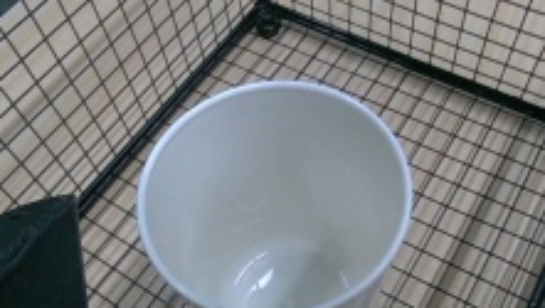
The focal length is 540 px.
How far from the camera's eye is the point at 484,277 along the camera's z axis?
0.772ft

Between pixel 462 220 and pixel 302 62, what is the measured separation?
0.416ft

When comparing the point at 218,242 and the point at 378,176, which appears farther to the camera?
the point at 218,242

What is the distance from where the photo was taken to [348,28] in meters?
0.33

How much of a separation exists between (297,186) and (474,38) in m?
0.17

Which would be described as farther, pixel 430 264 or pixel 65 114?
pixel 65 114

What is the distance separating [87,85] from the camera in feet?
1.04

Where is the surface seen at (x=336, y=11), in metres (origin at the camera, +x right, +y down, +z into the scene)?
(0.040, -0.088, 0.336)

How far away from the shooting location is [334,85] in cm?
30.2

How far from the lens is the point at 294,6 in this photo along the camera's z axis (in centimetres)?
34.2

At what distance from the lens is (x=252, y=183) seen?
202mm

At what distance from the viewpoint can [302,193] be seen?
211 millimetres

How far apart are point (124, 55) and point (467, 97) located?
0.20 meters

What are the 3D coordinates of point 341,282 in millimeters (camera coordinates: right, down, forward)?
(31, 57, 236)

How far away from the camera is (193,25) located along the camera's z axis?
0.33 meters

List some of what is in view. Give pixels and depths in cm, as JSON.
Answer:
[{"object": "white paper cup", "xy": [274, 225], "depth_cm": 23.1}]

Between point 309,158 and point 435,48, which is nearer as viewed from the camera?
point 309,158

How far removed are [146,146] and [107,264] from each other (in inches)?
2.65
